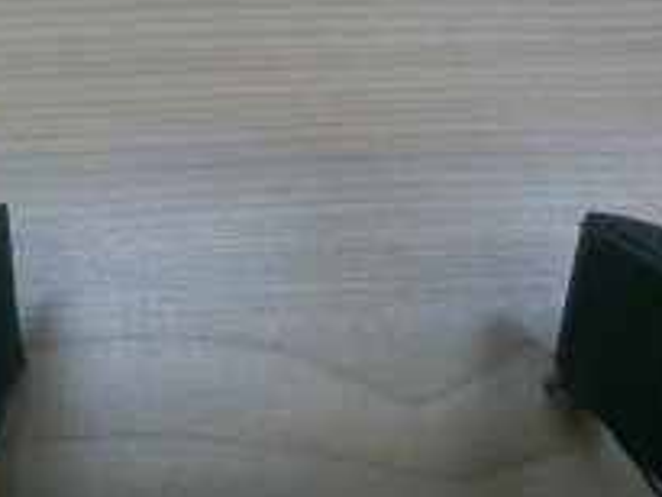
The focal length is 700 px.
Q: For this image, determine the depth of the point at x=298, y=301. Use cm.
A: 11.9
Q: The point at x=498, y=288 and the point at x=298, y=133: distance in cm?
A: 4.5
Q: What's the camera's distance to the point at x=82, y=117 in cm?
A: 12.6
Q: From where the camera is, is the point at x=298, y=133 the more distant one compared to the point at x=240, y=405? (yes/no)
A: yes
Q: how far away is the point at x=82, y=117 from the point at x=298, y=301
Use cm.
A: 5.3
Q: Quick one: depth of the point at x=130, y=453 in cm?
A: 10.4
